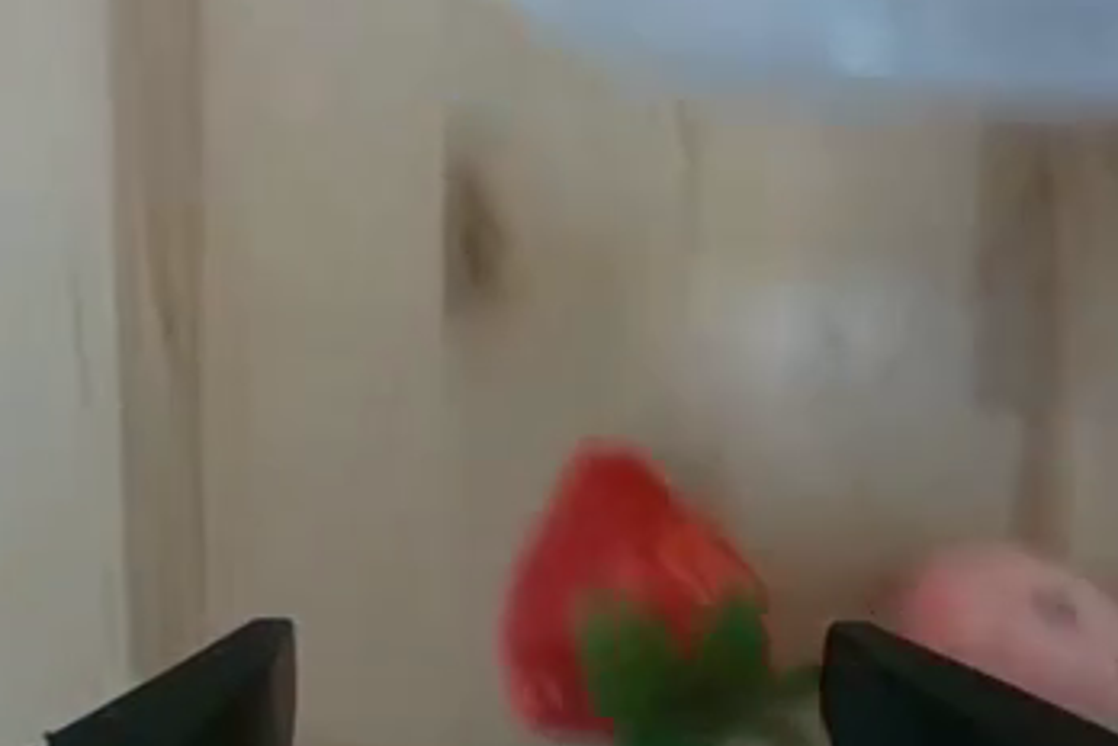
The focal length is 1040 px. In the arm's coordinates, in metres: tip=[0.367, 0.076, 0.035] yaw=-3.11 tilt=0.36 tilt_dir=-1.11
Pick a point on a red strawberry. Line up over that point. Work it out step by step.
Red strawberry: at (628, 551)
Going straight down, the gripper lands at: (577, 626)
Error right in the picture ≈ 0.006 m
Error up in the picture ≈ 0.010 m
Picture right, in the arm's axes = (cos(yaw), sin(yaw)) = (cos(-3.11), sin(-3.11)) = (-1.000, -0.032)
Picture up, in the arm's axes = (-sin(yaw), cos(yaw)) = (0.032, -1.000)
Move = error right × picture right + error up × picture up = 0.006 × (-1.000, -0.032) + 0.010 × (0.032, -1.000) = (-0.006, -0.010) m
Target = tip + move = (0.367, 0.076) + (-0.006, -0.010) = (0.361, 0.066) m
Length of the move = √((-0.006)² + (-0.010)²) = 0.012 m
Lined up already (within 0.02 m)? 0.012 < 0.02, so yes
